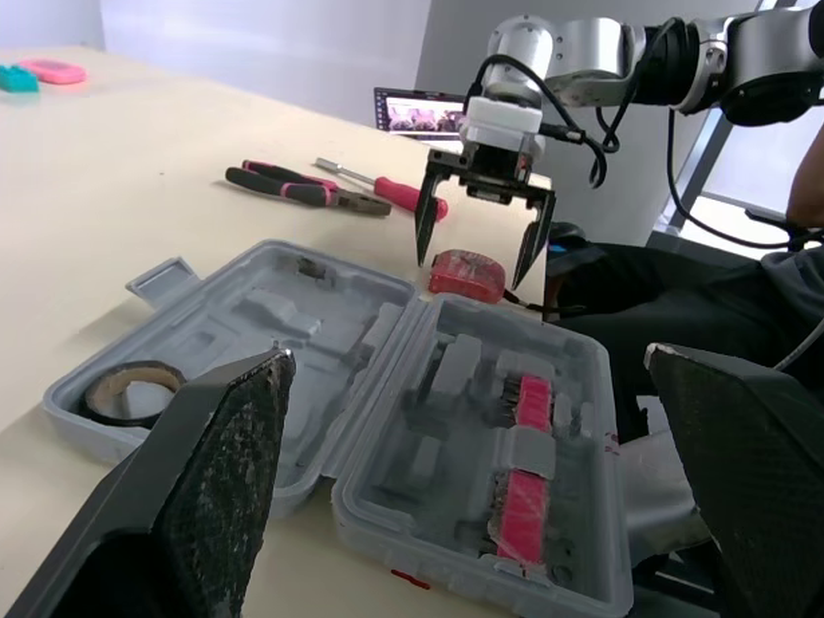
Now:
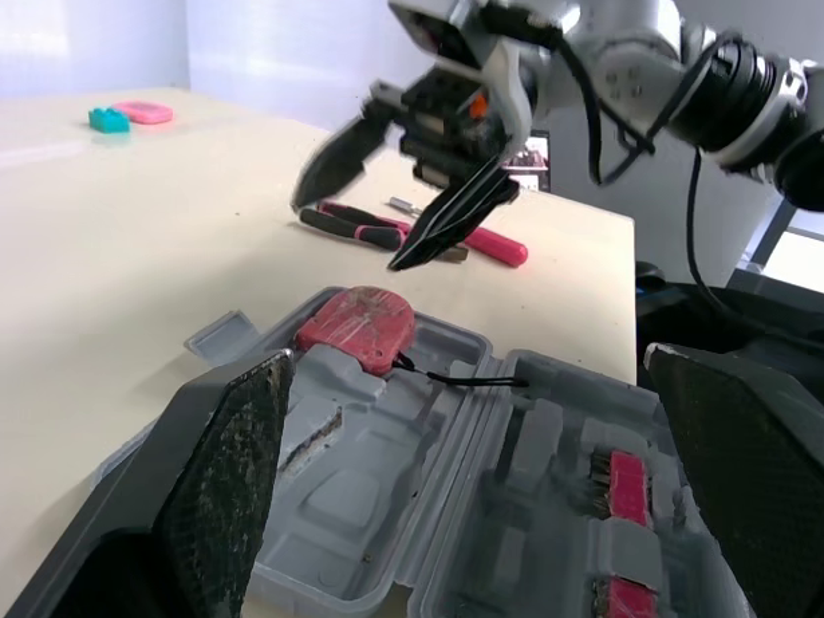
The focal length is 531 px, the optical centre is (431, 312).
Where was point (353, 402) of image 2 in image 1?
[289, 339]
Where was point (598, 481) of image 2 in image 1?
[508, 400]
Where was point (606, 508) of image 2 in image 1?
[512, 419]
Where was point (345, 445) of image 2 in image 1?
hidden
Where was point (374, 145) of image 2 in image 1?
moved
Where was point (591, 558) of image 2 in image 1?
[496, 457]
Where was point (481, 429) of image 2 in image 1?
[404, 359]
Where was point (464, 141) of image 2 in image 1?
moved
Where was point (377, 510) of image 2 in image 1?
[309, 426]
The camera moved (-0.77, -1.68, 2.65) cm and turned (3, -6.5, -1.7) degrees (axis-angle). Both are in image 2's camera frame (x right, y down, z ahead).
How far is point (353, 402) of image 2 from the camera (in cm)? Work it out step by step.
Match in image 1: (289, 339)
Lens distortion: small
Corrected for the turn = (289, 339) rotated by (-3, 6.5, 1.7) degrees = (350, 363)
Parallax in y = 363 − 402 = -39 px
Pixels from centre = 363 − 312 = 51 px
Depth = (focal length × move down − pixels from centre × move ahead) / parallax = (531 × (-1.68) − 51 × 2.65) / (-39) = (-892.08 − 135.15) / (-39) = -1027.23 / (-39) = 26.3 cm
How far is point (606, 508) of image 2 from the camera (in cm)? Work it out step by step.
Match in image 1: (512, 419)
Lens distortion: small
Corrected for the turn = (512, 419) rotated by (-3, 6.5, 1.7) degrees = (573, 455)
Parallax in y = 455 − 508 = -53 px
Pixels from centre = 455 − 312 = 143 px
Depth = (focal length × move down − pixels from centre × move ahead) / parallax = (531 × (-1.68) − 143 × 2.65) / (-53) = (-892.08 − 378.95) / (-53) = -1271.03 / (-53) = 24.0 cm
